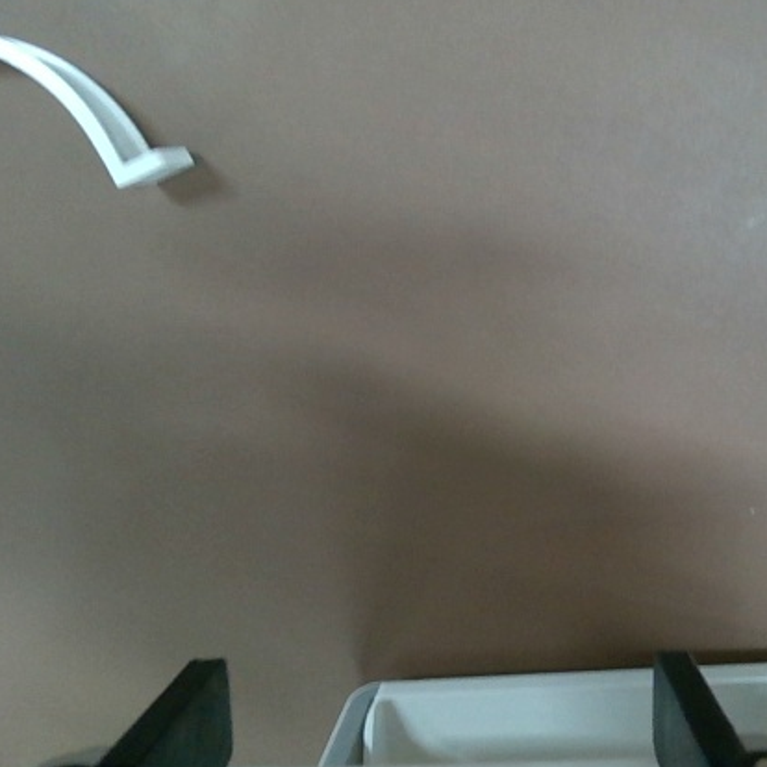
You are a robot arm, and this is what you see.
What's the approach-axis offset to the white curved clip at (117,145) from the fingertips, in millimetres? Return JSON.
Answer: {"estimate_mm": 149}
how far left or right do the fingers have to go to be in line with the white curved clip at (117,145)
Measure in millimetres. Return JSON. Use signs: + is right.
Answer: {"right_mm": -147}
